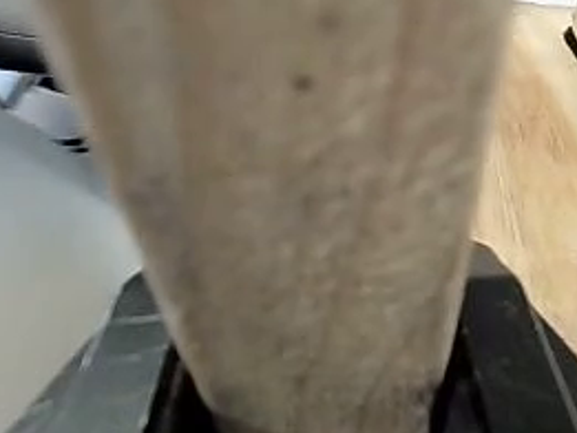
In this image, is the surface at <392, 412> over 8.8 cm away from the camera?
no
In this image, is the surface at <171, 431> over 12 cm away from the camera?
no
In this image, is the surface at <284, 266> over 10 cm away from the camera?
no
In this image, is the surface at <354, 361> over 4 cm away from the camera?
yes
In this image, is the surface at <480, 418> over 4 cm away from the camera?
yes
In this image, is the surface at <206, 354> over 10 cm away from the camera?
no
